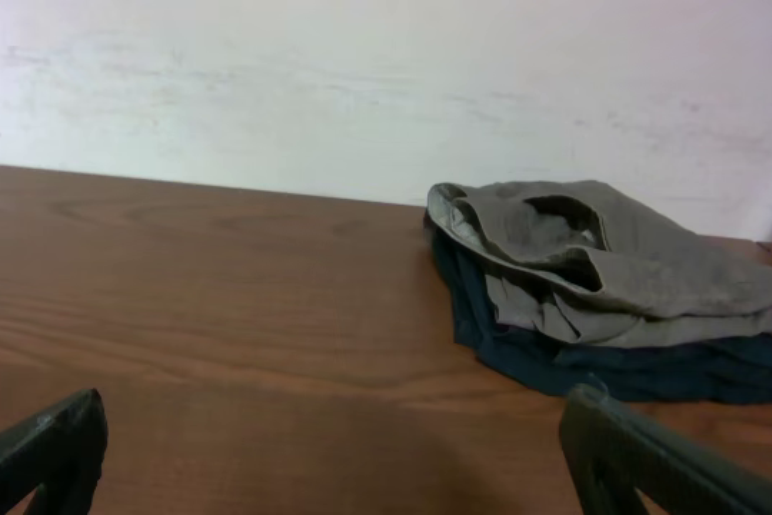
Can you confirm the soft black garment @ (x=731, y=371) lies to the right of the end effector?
yes

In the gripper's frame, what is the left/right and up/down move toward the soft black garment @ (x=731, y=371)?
292 mm right, then 145 mm down

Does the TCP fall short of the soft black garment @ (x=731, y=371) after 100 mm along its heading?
yes

